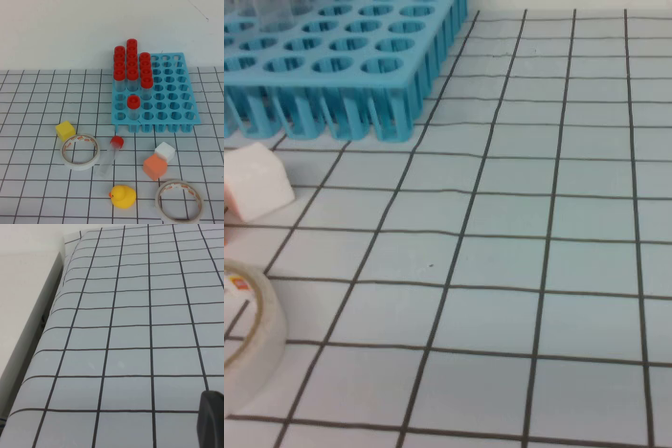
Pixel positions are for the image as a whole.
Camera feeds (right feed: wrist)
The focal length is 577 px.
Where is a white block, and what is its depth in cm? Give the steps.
Location: (252, 176)
Edge pixels: (241, 147), (266, 214)
Apparent size = sqrt((266 - 241)^2 + (214 - 147)^2) = 72 px
Physical size: about 4.2 cm
Depth = focal length * physical size / apparent size = 577 * 4.2 / 72 = 33.7 cm
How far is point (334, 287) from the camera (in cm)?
30.4
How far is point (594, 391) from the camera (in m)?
0.253
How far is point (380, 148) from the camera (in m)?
0.403
